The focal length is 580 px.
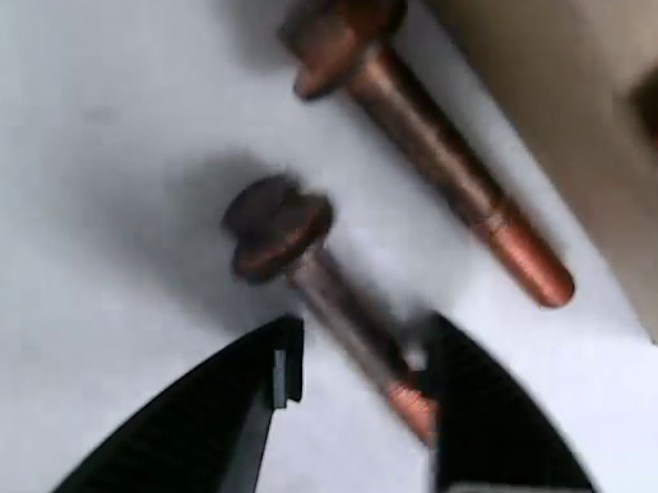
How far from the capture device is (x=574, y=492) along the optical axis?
8.0 cm

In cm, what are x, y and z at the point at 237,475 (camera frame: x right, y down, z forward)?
(-1.5, 3.7, 9.3)

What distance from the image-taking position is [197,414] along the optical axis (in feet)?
0.320

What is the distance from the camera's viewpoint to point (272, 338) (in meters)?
0.119

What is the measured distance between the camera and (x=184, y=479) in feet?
0.277

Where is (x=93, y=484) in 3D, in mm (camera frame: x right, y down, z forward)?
(-34, 34, 83)

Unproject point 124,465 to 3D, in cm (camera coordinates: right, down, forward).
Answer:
(-3.1, 3.3, 8.6)

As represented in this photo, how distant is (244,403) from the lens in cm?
10.1

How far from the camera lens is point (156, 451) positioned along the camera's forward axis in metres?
0.089

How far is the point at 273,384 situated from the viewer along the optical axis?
0.114 m

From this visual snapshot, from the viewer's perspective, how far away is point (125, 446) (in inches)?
3.53

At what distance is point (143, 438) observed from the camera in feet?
0.300

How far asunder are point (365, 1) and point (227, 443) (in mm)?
72
